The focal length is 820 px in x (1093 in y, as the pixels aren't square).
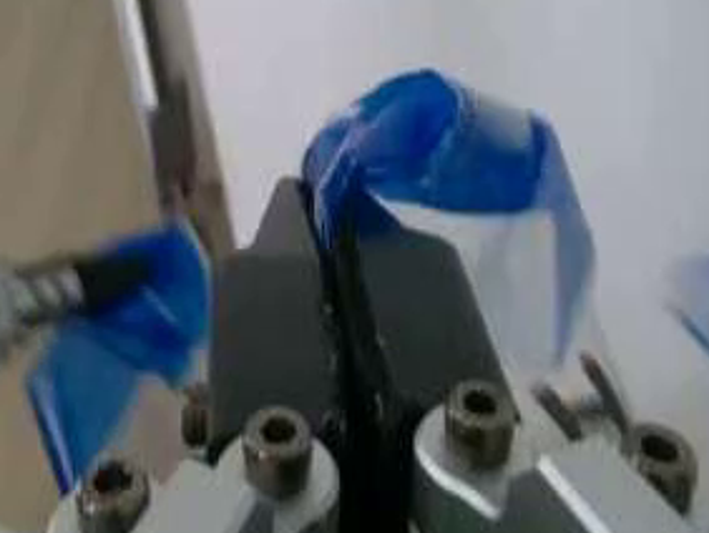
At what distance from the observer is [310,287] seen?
4.79 inches

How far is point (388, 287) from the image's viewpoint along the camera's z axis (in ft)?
0.40

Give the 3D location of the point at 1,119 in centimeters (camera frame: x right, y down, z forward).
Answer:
(-96.3, -30.2, 210.8)

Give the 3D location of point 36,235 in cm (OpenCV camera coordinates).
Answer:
(-87.0, -6.5, 213.9)

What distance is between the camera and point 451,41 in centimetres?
63.4

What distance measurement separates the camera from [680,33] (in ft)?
1.57

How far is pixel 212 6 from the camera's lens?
0.97m

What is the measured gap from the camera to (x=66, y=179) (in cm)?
217.6

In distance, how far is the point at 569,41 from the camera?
1.779ft

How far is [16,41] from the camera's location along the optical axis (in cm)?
213.9

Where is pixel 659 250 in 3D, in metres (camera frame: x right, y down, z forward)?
(0.180, -0.009, 0.520)

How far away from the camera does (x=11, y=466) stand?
2.11m
